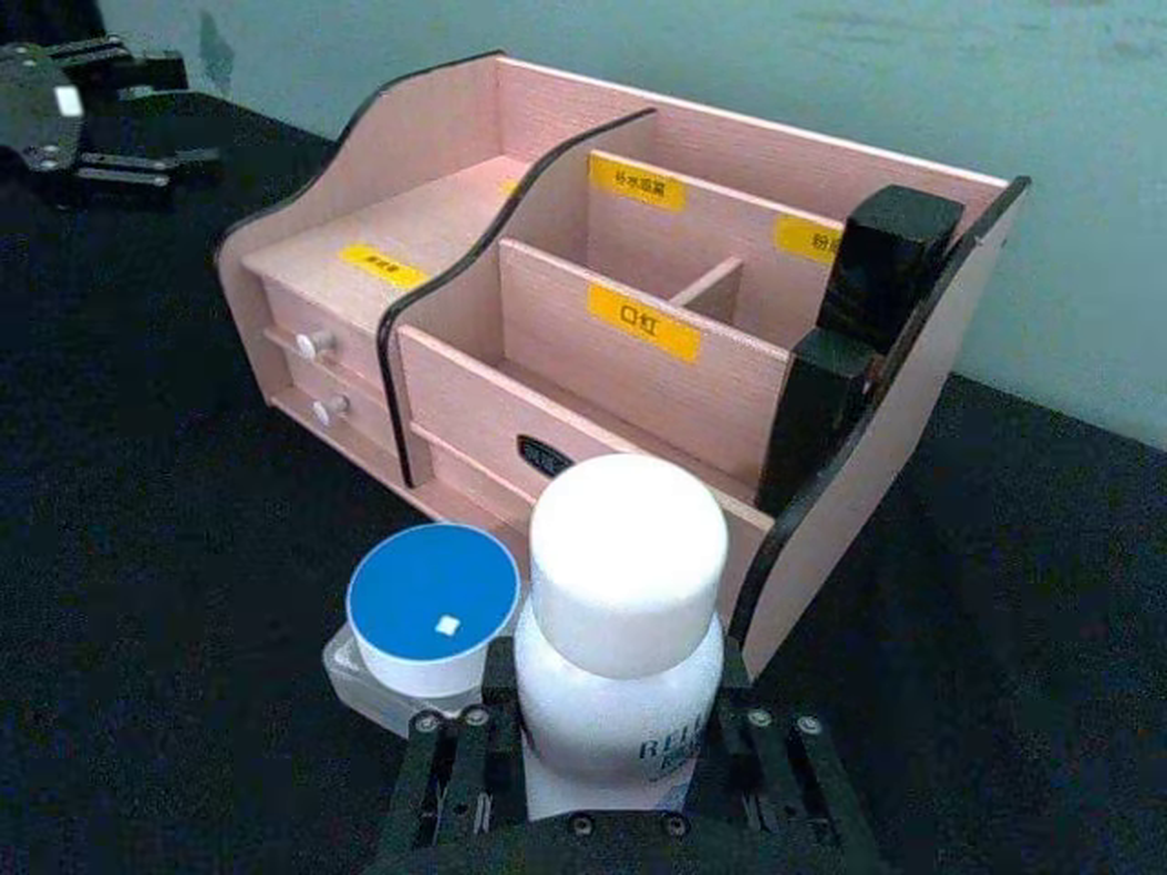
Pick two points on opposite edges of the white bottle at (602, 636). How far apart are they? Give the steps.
True span ≈ 4.1 cm
Edge pixels: (517, 633), (721, 642)
Apparent span = sqrt((721 - 517)^2 + (642 - 633)^2) = 204 px
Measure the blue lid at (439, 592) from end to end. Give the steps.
True span ≈ 5.3 cm
Edge pixels: (349, 592), (518, 592)
Apparent span = 518 - 349 = 169 px
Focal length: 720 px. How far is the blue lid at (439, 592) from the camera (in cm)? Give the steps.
Depth = focal length * true span / apparent span = 720 * 5.3 / 169 = 22.6 cm
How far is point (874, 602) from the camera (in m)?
0.287
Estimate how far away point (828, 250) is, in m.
0.269
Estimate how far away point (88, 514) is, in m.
0.315
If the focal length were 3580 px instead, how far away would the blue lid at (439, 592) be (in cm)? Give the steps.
Depth = focal length * true span / apparent span = 3580 * 5.3 / 169 = 112.3 cm
